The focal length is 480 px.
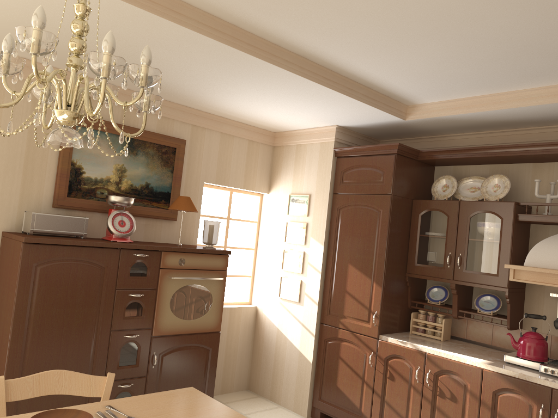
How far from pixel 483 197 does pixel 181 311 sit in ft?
7.92

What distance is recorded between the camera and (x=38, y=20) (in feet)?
3.86

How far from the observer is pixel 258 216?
4.78 m

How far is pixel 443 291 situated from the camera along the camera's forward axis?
3.85 meters

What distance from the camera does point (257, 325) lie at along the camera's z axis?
4.65 meters

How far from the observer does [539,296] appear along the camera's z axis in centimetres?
344

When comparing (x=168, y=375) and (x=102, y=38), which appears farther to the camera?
(x=168, y=375)

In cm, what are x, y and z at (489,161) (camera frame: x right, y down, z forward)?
(162, -36, 371)

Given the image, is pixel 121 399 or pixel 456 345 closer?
pixel 121 399

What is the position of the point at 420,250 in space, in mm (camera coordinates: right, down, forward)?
(1126, 332, 3848)

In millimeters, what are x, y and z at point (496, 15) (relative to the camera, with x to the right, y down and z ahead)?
(977, -871, 2173)

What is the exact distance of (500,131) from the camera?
3.74m

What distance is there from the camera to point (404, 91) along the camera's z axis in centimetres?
336

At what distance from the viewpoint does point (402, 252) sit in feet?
12.7

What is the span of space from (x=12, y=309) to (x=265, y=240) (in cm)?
238

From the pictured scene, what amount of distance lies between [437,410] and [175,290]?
200 centimetres

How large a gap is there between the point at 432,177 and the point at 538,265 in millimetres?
1247

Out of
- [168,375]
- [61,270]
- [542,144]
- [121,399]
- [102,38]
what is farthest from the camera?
[168,375]

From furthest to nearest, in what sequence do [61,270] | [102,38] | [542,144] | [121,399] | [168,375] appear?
1. [168,375]
2. [542,144]
3. [61,270]
4. [102,38]
5. [121,399]

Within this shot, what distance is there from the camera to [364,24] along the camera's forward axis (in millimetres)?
2403

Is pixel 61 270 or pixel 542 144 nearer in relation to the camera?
pixel 61 270

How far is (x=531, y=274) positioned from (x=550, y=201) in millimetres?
566

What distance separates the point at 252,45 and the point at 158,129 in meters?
1.50
